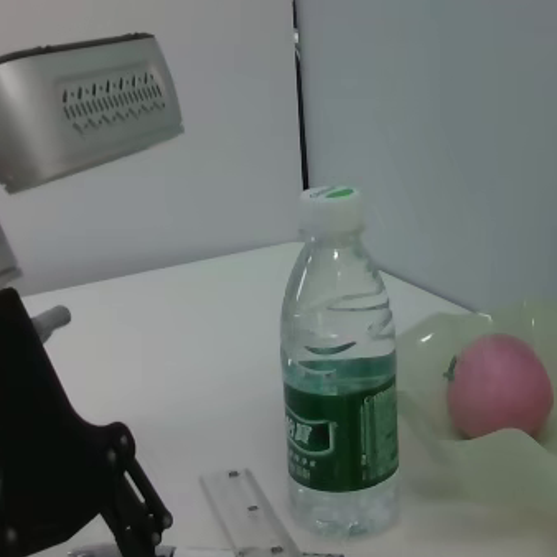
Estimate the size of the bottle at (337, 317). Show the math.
Physical size ≈ 18.3 cm
Edges: (334, 186), (343, 537)
Apparent size = sqrt((343 - 334)^2 + (537 - 186)^2) = 351 px
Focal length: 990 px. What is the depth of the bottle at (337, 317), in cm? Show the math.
Depth = focal length * physical size / apparent size = 990 * 18.3 / 351 = 51.6 cm
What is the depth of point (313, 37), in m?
0.985
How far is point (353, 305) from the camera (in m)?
0.496
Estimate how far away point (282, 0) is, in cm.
99.2
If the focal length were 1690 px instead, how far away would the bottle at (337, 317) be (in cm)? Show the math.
Depth = focal length * physical size / apparent size = 1690 * 18.3 / 351 = 88.1 cm
